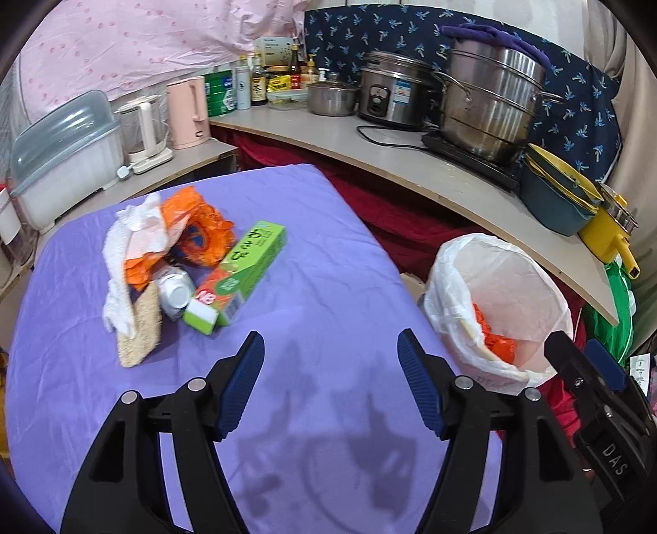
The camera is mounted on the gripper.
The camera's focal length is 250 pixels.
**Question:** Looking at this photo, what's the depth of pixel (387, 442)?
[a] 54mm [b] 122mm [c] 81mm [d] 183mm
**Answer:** [d]

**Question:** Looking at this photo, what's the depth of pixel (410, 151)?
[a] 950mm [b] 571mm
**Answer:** [b]

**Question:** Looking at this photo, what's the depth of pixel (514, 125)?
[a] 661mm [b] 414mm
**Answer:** [b]

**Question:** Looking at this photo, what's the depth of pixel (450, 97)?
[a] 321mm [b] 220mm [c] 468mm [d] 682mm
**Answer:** [c]

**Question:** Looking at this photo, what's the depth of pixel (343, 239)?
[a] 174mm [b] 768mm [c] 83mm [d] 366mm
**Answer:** [d]

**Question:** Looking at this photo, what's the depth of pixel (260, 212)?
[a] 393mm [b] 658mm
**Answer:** [a]

